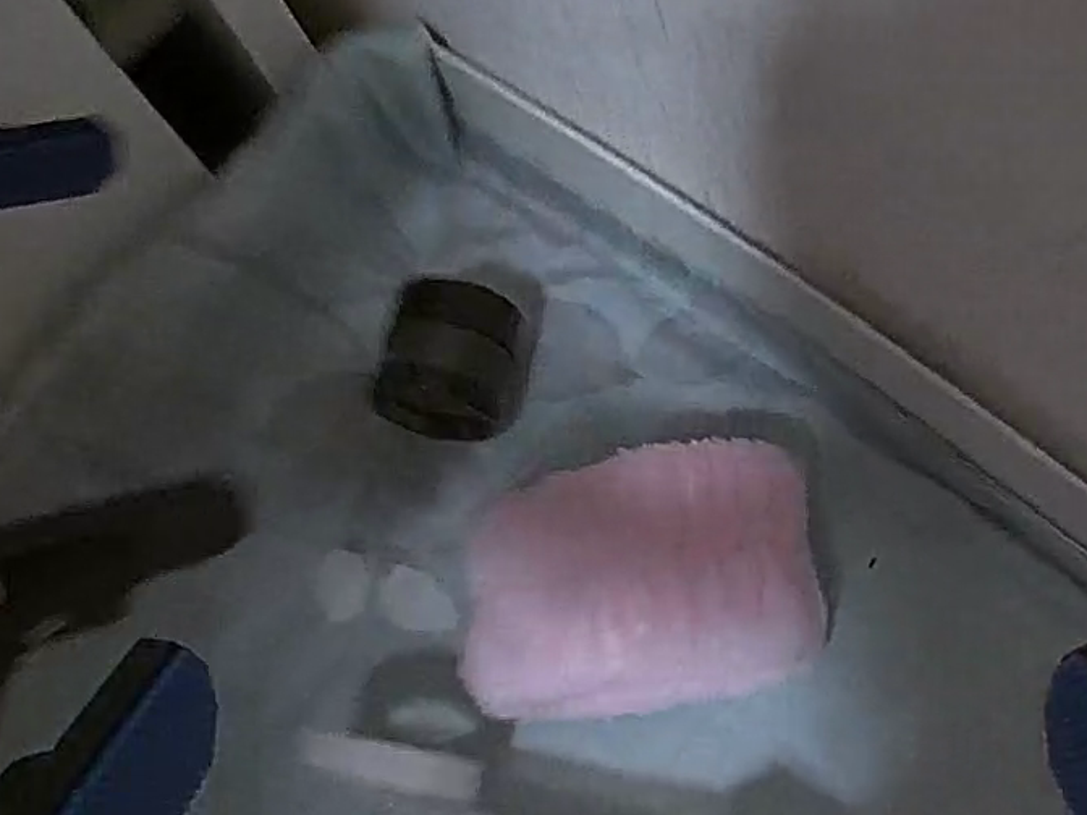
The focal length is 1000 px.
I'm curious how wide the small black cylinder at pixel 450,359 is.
3 centimeters
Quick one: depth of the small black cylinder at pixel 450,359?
21 centimeters
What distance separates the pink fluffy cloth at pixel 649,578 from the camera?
17 centimeters
